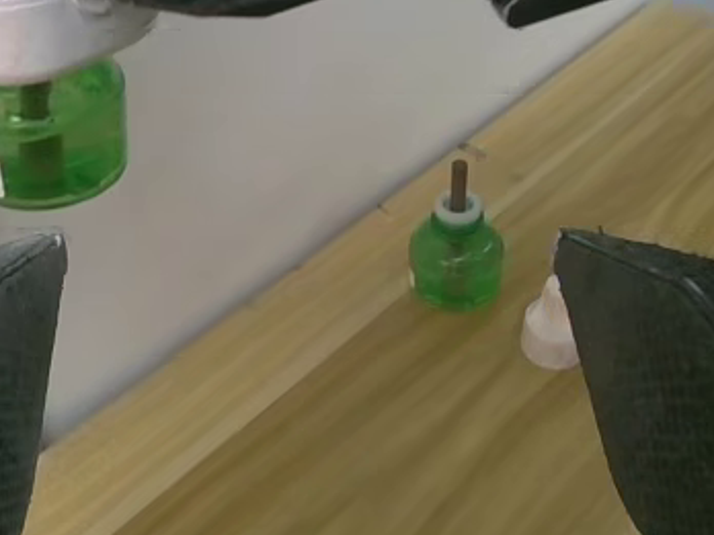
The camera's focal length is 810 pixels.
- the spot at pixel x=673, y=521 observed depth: 8.4 cm.
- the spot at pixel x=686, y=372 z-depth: 8.1 cm.
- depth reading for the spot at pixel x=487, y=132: 48.4 cm.
